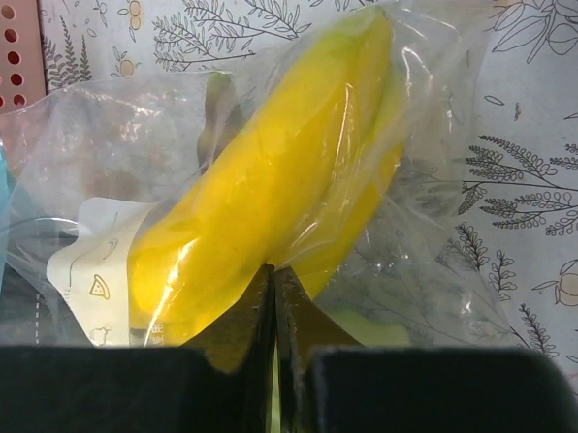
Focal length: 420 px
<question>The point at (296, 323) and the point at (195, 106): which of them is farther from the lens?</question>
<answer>The point at (195, 106).</answer>
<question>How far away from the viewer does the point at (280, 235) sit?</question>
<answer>14.4 centimetres.</answer>
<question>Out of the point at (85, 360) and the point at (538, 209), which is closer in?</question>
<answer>The point at (85, 360).</answer>
